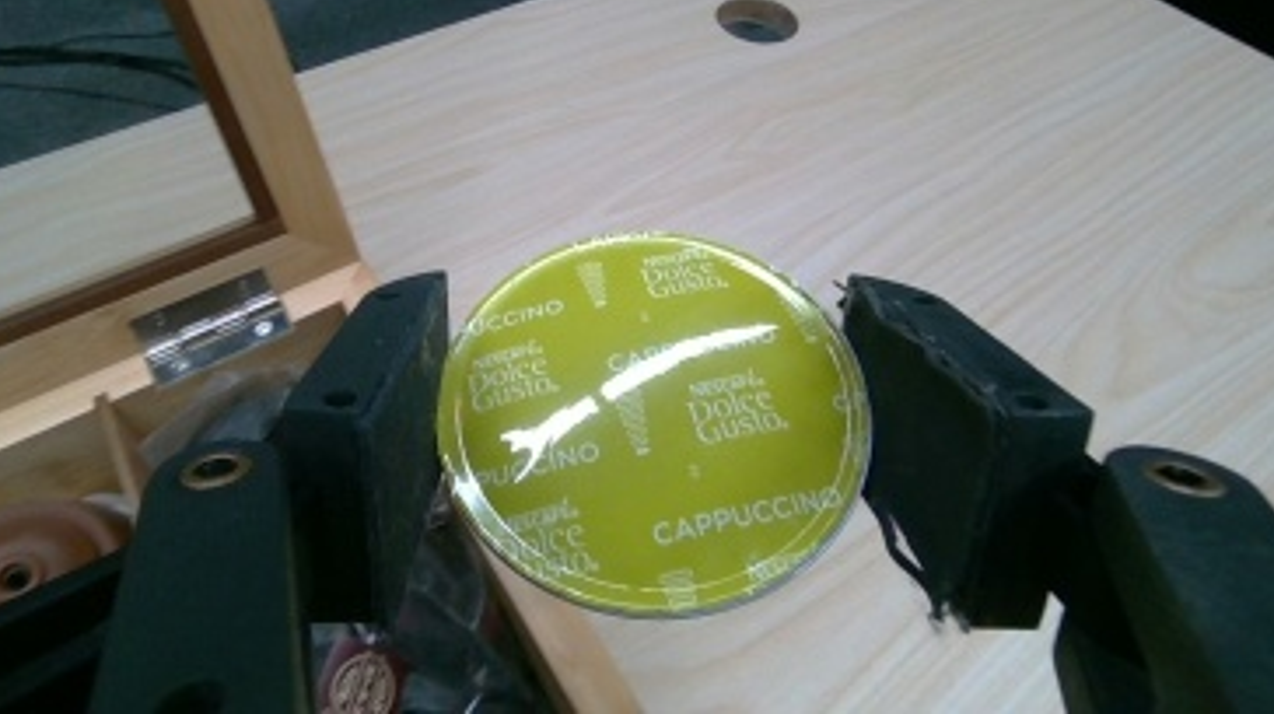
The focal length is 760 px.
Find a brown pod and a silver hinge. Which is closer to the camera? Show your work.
Brown pod: pixel (43, 537), depth ≈ 16.5 cm
Silver hinge: pixel (218, 323), depth ≈ 22.0 cm
Comparison: 16.5 < 22.0
Closer: brown pod
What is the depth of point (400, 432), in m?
0.079
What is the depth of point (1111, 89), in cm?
43.2
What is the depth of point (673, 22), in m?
0.457
